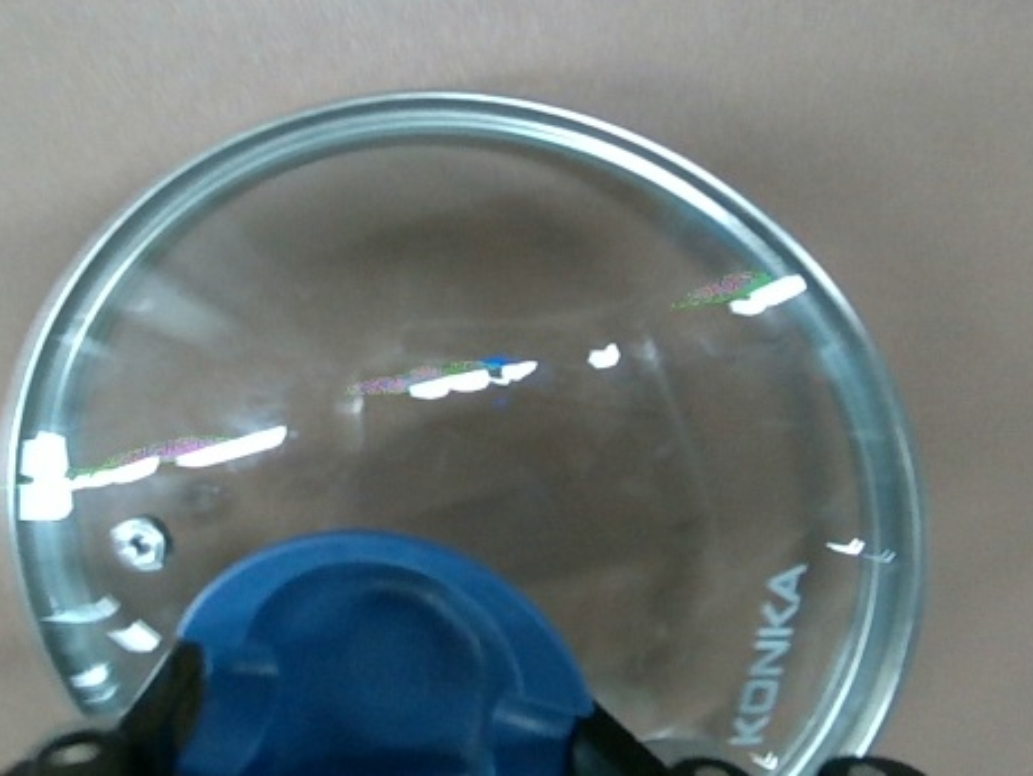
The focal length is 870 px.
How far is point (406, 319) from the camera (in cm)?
15.6
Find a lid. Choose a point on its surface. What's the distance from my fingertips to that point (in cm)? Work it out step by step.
Where the fingertips would meet: pixel (371, 670), depth ≈ 16.4 cm
Lid: pixel (480, 326), depth ≈ 15.6 cm
Ahead = object depth - fingertip depth = 15.6 - 16.4 = -0.8 cm
Right of the fingertips ≈ 2.0 cm
Down from the fingertips ≈ -6.5 cm
Total distance = √(ahead² + right² + down²) = √((-0.8)² + 2.0² + (-6.5)²) = 6.8 cm
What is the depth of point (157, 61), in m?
0.152
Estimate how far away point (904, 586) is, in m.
0.166
